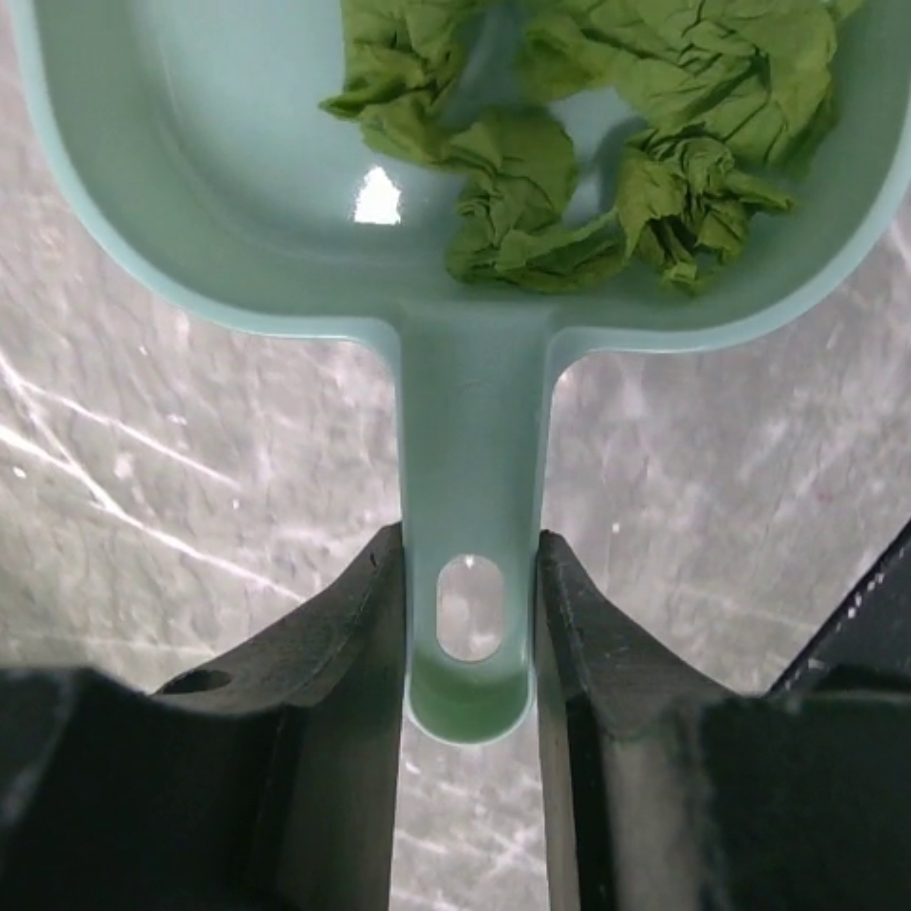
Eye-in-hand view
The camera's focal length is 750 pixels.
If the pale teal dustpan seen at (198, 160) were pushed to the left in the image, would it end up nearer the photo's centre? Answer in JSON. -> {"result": "no"}
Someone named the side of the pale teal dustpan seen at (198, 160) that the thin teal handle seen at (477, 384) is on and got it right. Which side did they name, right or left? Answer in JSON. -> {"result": "right"}
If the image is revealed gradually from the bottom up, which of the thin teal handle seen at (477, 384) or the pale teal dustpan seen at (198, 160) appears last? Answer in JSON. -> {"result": "the pale teal dustpan"}
